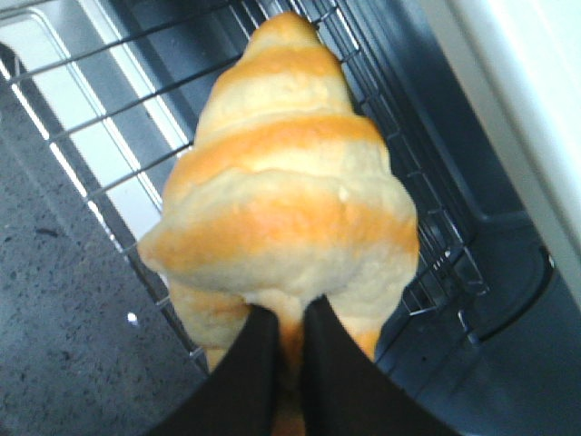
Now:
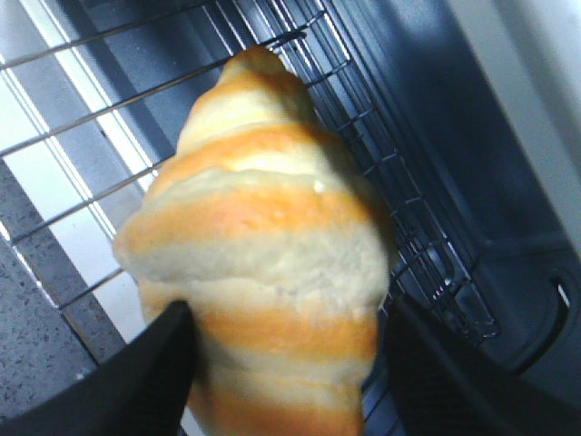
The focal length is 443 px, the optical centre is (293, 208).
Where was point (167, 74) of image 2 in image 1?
[198, 64]
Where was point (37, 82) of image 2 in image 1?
[95, 72]
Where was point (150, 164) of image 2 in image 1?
[186, 142]
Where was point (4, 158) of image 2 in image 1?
[71, 136]
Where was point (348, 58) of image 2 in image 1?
[357, 48]
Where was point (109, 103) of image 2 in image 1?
[152, 89]
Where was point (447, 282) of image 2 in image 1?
[447, 254]
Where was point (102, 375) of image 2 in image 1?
on the gripper
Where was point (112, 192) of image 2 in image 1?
[156, 164]
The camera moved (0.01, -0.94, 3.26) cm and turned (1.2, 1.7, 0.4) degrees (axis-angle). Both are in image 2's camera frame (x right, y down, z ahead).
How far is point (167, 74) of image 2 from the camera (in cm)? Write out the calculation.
In image 1: (198, 64)
Lens distortion: small
Without the rotation = (198, 64) rotated by (-1.2, -1.7, -0.4) degrees = (184, 74)
Disparity in x = 184 - 167 = 17 px
Pixels from centre = 184 - 293 = -109 px
Depth = (focal length × move right - pixels from centre × move ahead) / disparity = (443 × 0.01 - (-109) × 3.26) / 17 = (4.43 - (-355.34)) / 17 = 359.77 / 17 = 21.2 cm
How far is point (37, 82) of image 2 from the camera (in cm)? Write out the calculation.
In image 1: (95, 72)
Lens distortion: small
Without the rotation = (95, 72) rotated by (-1.2, -1.7, -0.4) degrees = (79, 82)
Disparity in x = 79 - 37 = 42 px
Pixels from centre = 79 - 293 = -214 px
Depth = (focal length × move right - pixels from centre × move ahead) / disparity = (443 × 0.01 - (-214) × 3.26) / 42 = (4.43 - (-697.64)) / 42 = 702.07 / 42 = 16.7 cm
